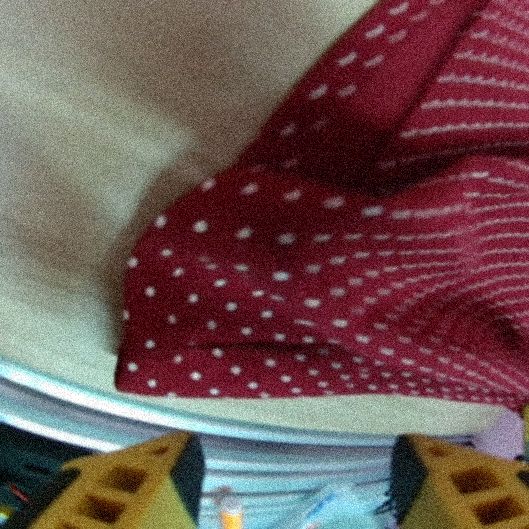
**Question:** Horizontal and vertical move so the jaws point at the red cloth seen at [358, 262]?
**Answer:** Go 2.1 centimeters right and 2.7 centimeters up.

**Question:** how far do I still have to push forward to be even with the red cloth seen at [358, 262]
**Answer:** 6.0 centimeters in the pointing direction.

